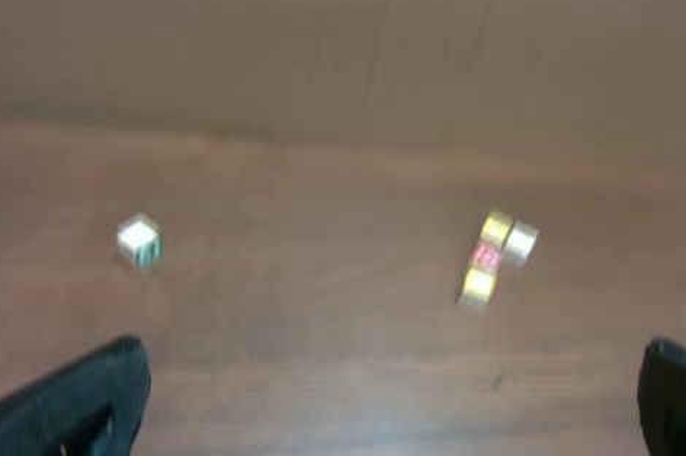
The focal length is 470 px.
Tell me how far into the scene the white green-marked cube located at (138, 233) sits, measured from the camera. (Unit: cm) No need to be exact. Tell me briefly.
Roughly 49 centimetres.
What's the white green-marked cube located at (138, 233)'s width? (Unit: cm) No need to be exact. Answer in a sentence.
That'd be about 5 centimetres.
